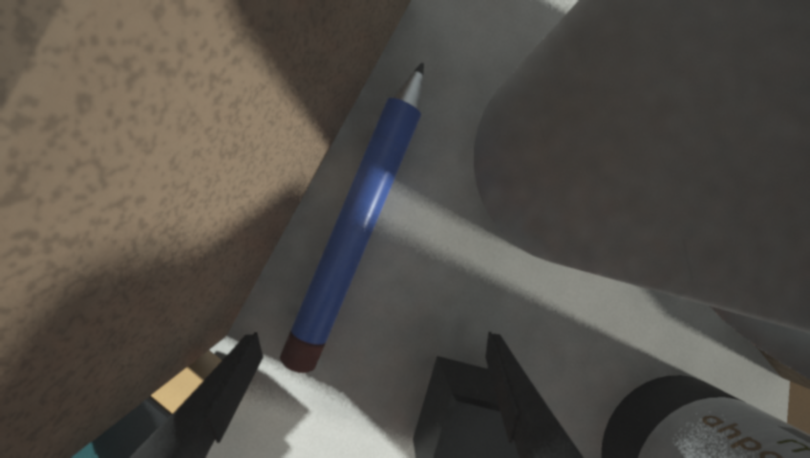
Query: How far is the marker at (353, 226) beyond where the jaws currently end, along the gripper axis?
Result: roughly 1.6 cm
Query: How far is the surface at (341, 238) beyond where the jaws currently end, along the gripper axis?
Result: roughly 1.4 cm
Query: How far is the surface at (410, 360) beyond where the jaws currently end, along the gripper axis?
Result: roughly 1.0 cm
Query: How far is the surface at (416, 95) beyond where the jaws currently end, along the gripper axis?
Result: roughly 3.4 cm
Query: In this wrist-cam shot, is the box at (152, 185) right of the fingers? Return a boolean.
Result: false
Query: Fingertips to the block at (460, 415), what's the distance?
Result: roughly 3.0 cm
